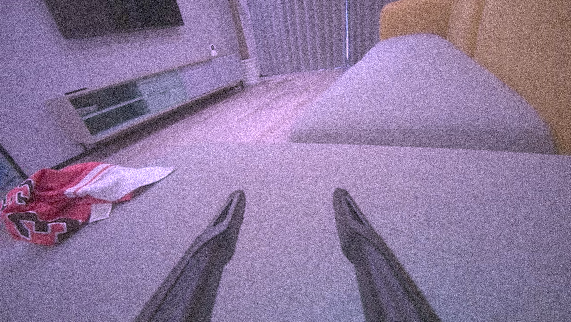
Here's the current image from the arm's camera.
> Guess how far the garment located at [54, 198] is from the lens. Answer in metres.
0.28
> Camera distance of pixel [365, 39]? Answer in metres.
3.05
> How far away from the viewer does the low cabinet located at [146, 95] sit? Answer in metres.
1.97
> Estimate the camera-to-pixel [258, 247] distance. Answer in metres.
0.20
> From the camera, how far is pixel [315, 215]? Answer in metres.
0.22
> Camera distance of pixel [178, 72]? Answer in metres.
2.18
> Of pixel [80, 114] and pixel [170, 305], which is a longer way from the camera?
pixel [80, 114]
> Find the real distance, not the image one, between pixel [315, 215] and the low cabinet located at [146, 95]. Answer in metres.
2.31
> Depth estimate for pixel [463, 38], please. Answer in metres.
1.22
